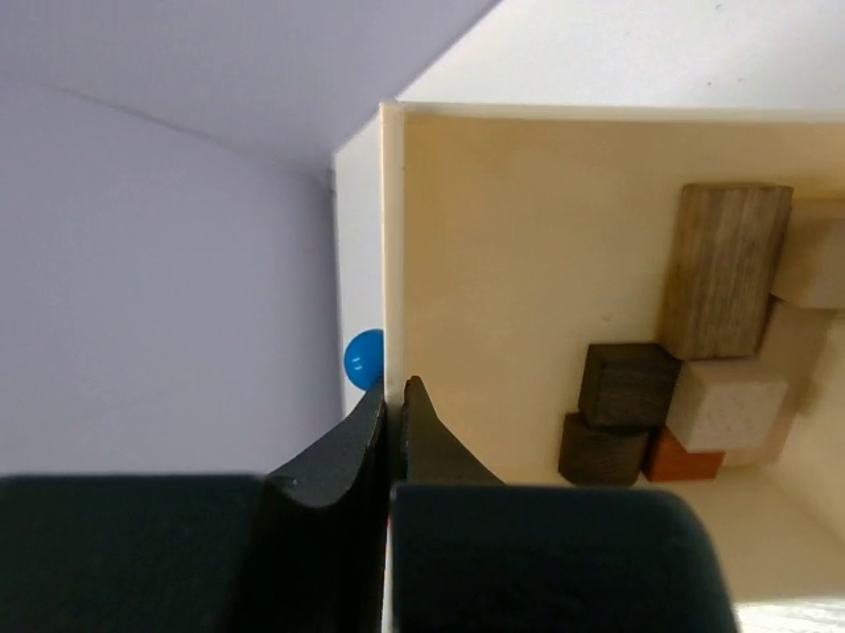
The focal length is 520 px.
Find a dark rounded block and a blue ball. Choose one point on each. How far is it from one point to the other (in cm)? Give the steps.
Dark rounded block: pixel (597, 455), depth ≈ 19.9 cm
Blue ball: pixel (365, 350), depth ≈ 15.1 cm
Offset across the image ≈ 9.5 cm
Depth offset = 19.9 - 15.1 = 4.8 cm
Total distance = √(offset across the image² + depth offset²) = √(9.5² + 4.8²) = 10.6 cm
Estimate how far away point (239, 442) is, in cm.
50.0
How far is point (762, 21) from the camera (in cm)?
27.6
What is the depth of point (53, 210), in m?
0.454
